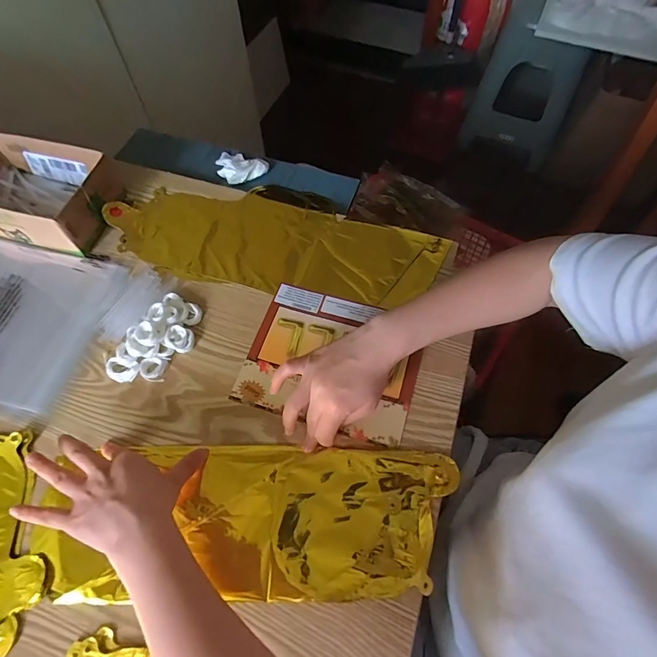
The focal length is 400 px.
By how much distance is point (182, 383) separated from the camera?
0.465m

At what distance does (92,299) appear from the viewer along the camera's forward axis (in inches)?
20.65

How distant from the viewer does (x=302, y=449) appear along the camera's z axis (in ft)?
1.395

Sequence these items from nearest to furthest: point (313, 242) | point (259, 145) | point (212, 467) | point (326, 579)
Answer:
point (326, 579) < point (212, 467) < point (313, 242) < point (259, 145)

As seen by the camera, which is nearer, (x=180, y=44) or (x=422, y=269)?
(x=422, y=269)

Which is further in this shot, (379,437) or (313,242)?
(313,242)

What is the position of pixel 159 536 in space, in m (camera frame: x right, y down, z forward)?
(-0.126, 0.156, 0.303)

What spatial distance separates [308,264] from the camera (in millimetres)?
536

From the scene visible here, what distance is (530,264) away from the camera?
377 mm

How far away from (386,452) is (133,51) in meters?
1.558

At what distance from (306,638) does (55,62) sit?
104.0cm

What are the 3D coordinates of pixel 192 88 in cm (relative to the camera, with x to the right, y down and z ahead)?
(-48.4, -85.4, 142.9)

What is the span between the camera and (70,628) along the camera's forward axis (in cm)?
36.0

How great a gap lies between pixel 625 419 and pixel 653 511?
5.6 centimetres

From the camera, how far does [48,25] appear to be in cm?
74.8

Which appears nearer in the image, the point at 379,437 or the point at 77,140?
the point at 379,437

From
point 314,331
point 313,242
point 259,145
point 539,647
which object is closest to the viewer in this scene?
point 539,647

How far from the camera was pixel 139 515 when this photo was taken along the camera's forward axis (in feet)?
1.022

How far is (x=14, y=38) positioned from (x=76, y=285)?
563 millimetres

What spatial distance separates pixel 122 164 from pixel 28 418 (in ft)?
1.311

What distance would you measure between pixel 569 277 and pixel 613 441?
0.164m

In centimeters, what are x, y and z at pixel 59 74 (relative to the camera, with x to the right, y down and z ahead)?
(-53.6, -50.7, 80.3)

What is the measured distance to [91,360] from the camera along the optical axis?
0.479m
